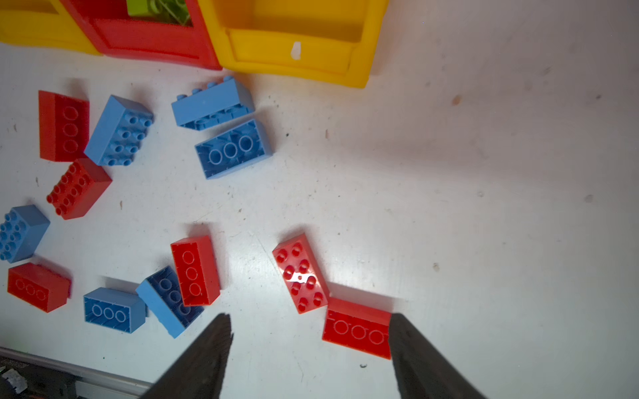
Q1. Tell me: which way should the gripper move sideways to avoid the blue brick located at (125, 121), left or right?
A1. right

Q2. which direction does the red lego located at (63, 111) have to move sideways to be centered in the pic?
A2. right

